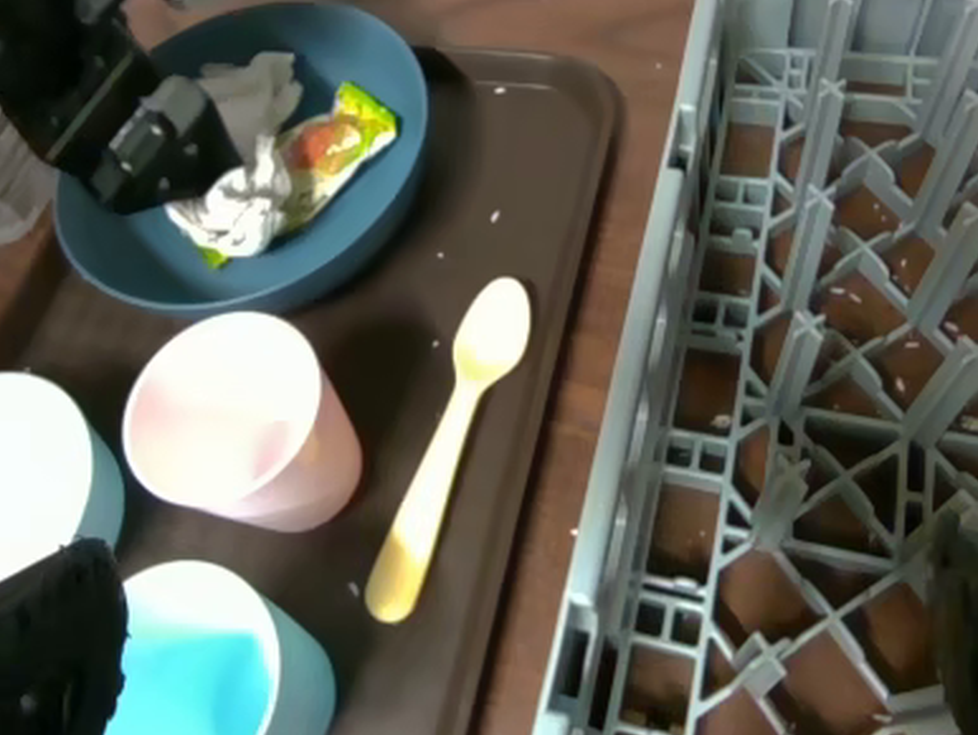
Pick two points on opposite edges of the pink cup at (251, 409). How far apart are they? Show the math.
Physical size: about 7.4 cm
Endpoints: (222, 516), (276, 318)
Apparent size = sqrt((276 - 222)^2 + (516 - 318)^2) = 205 px
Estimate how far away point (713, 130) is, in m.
0.40
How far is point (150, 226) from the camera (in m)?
0.45
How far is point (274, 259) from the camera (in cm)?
43.0
